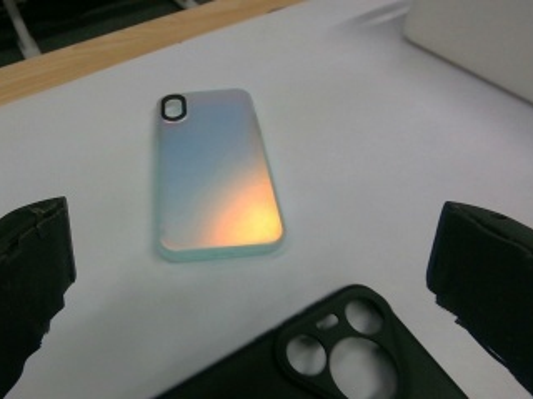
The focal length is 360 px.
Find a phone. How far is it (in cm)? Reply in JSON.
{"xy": [220, 220], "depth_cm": 21.6}
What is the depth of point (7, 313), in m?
0.064
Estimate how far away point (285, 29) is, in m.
0.368
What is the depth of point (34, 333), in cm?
7.1
